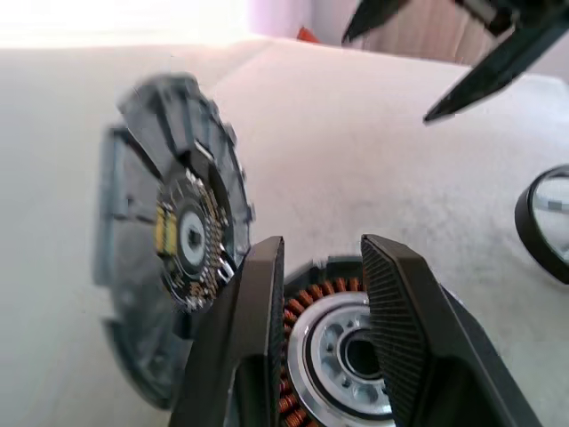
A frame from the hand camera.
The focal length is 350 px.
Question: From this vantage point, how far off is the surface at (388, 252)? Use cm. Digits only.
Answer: 8.1

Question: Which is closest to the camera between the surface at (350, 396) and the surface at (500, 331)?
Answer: surface at (350, 396)

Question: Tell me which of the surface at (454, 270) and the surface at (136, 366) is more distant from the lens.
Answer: surface at (454, 270)

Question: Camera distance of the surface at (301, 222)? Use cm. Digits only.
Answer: 22.1

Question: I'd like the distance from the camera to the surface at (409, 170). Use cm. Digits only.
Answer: 26.9

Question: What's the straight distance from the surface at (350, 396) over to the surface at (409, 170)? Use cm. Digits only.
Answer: 19.1

